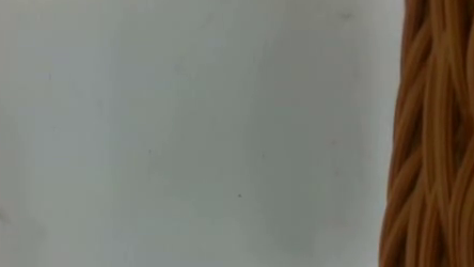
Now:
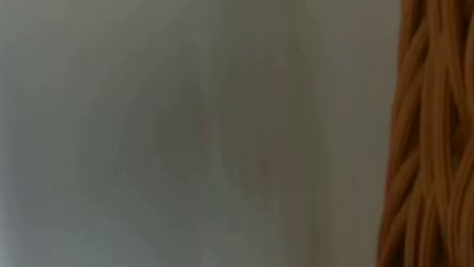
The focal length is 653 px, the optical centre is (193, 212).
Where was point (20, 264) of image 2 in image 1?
[9, 91]
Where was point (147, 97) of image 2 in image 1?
[96, 5]
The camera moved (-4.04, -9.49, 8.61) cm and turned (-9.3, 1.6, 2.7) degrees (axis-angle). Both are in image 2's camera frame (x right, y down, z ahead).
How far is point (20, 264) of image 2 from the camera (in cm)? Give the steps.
Same point in image 1: (9, 91)
Lens distortion: small
With the camera's turn undone = (9, 91) rotated by (9.3, -1.6, -2.7) degrees = (-28, -15)
Parallax in y = -15 - 264 = -279 px
Pixels from centre = -15 - 212 = -227 px
Depth = (focal length * move down - pixels from centre * move ahead) / parallax = (653 * (-9.49) - (-227) * 8.61) / (-279) = (-6196.97 - (-1954.47)) / (-279) = -4242.5 / (-279) = 15.2 cm
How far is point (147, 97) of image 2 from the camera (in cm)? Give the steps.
Same point in image 1: (96, 5)
Lens distortion: small
With the camera's turn undone = (96, 5) rotated by (9.3, -1.6, -2.7) degrees = (57, -115)
Parallax in y = -115 - 97 = -212 px
Pixels from centre = -115 - 212 = -327 px
Depth = (focal length * move down - pixels from centre * move ahead) / parallax = (653 * (-9.49) - (-327) * 8.61) / (-212) = (-6196.97 - (-2815.47)) / (-212) = -3381.5 / (-212) = 16.0 cm
